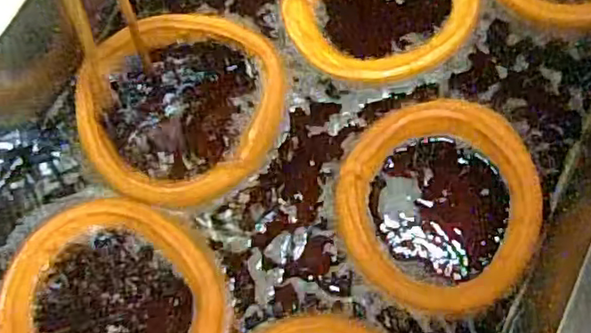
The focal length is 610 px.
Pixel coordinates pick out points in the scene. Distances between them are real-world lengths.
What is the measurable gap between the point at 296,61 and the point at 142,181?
0.602 ft

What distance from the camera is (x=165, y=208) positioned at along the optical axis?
56.9 cm

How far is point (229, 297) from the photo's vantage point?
0.546 meters

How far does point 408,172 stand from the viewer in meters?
0.563

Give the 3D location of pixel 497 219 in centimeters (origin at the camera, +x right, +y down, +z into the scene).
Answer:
(18.7, 4.9, 54.7)

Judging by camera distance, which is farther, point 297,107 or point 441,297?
point 297,107

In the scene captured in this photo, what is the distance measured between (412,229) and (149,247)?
23.8 centimetres

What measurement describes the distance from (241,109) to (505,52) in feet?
0.879

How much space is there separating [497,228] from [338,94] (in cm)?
19.7

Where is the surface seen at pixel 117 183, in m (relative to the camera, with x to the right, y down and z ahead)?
(-0.161, 0.016, 0.578)

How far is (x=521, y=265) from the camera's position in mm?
532

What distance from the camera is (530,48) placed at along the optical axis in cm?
58.9

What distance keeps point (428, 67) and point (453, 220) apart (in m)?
0.152

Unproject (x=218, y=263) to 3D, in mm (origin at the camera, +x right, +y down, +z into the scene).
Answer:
(-67, 86, 556)

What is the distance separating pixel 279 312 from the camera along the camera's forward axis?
0.539 metres

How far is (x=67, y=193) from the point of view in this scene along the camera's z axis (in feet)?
1.954

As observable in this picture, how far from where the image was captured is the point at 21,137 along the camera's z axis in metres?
0.608

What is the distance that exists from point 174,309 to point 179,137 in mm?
158

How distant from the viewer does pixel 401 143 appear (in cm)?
56.1

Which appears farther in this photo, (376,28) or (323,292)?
(376,28)
